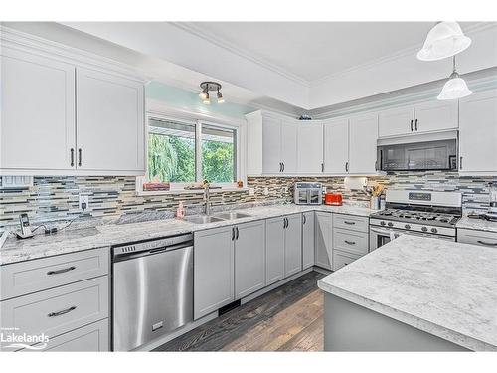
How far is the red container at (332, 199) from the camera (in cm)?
388.9
